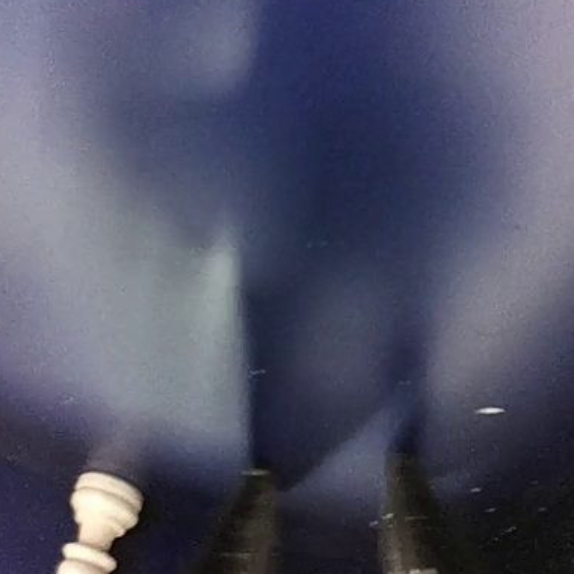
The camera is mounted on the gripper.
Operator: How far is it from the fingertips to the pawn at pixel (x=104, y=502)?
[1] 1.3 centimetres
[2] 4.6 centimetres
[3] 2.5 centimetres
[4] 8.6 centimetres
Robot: 2
